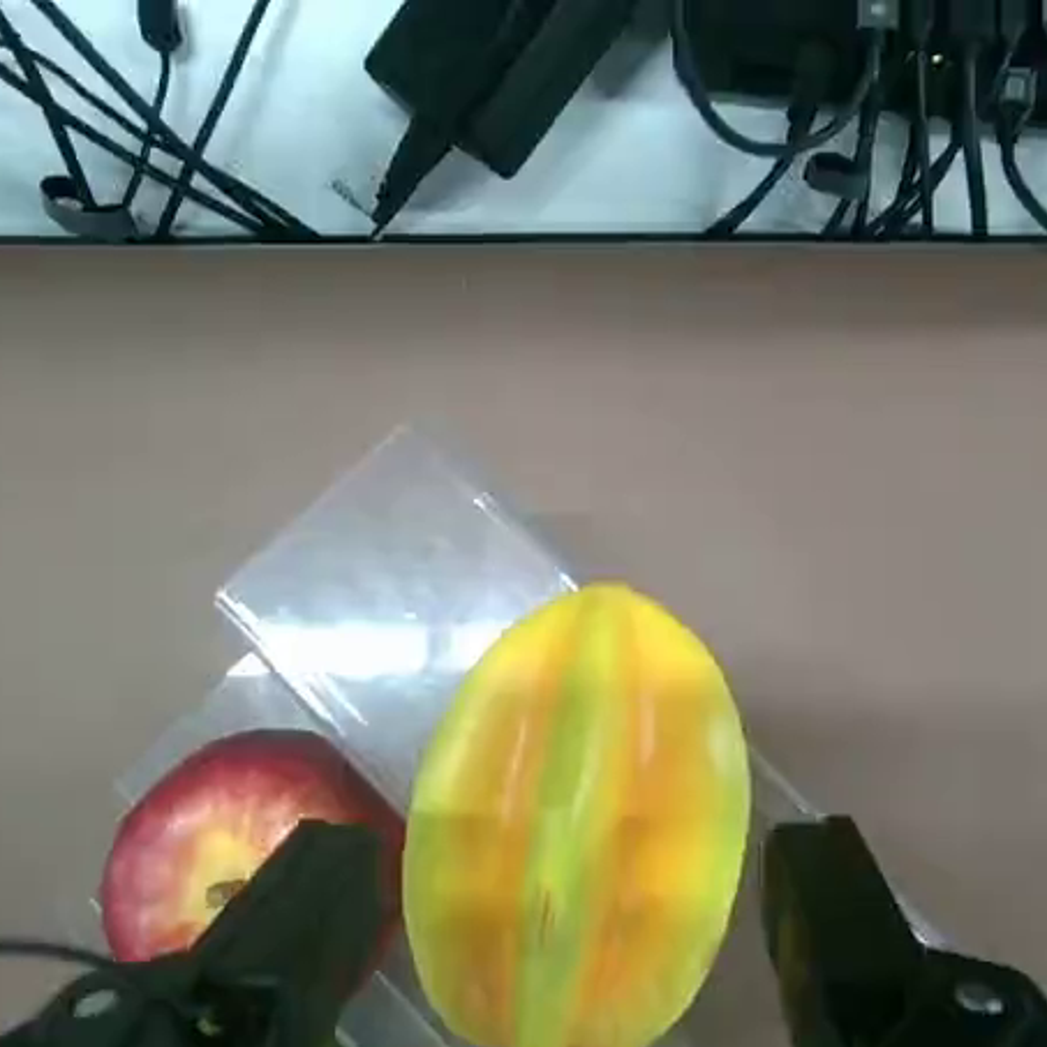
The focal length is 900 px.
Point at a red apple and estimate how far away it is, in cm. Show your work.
Location: (218, 814)
Edge pixels: (107, 865), (385, 804)
Size in pixels = √((385 − 107)² + (865 − 804)²) = 285 px
Physical size ≈ 7.0 cm
Distance from the camera = focal length × physical size ÷ size in pixels = 900 × 7.0 ÷ 285 = 22.1 cm
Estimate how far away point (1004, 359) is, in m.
0.405
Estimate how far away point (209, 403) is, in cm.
40.1
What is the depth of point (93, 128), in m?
0.413
